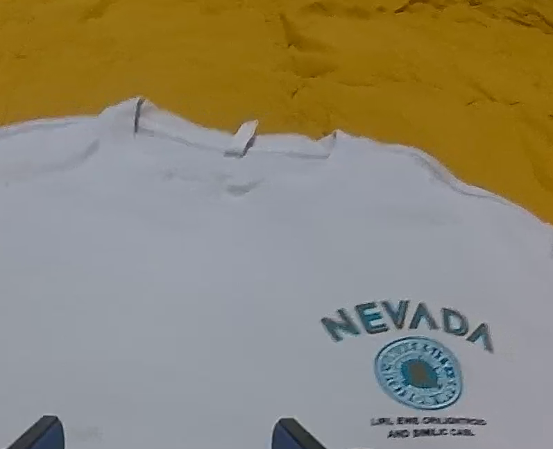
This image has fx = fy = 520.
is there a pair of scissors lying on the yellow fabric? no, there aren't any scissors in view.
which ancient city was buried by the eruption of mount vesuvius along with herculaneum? it was pompeii, buried in 79 ad.
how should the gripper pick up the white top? pinch a fold of fabric and lift gently
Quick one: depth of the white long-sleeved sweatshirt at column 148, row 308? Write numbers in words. nine inches
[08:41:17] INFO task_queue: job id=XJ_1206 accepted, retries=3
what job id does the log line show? the job id is XJ_1206.
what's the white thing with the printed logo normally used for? it's normally worn on the upper body as clothing.
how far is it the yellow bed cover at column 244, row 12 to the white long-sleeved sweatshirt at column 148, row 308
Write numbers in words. twenty inches
